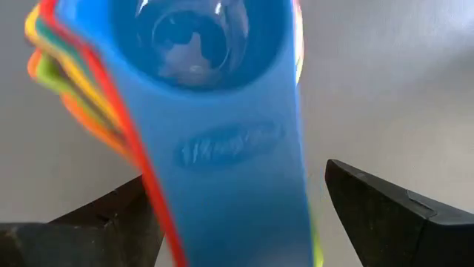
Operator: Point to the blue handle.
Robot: 237,178
